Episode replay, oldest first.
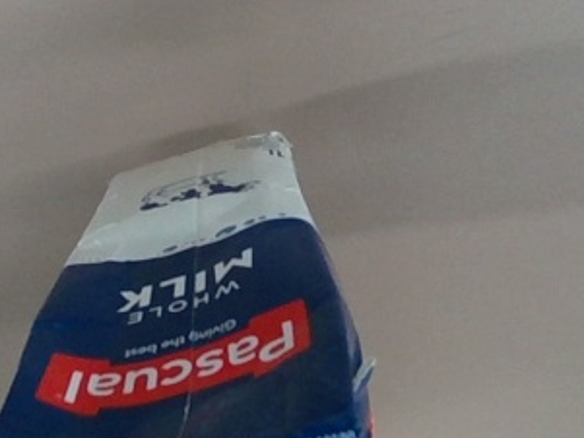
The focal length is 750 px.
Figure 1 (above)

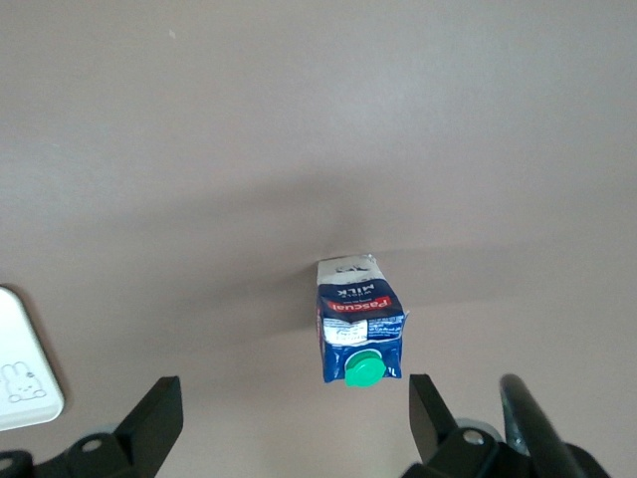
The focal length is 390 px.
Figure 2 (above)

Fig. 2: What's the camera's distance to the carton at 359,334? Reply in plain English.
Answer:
About 12 inches.
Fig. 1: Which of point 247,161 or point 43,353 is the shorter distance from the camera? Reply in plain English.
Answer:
Point 43,353 is closest.
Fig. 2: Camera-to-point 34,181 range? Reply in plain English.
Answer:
Somewhere near 20 inches.
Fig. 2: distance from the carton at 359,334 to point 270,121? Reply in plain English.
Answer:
I'd say 11 inches.
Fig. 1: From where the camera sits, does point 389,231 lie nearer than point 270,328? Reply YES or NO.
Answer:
NO
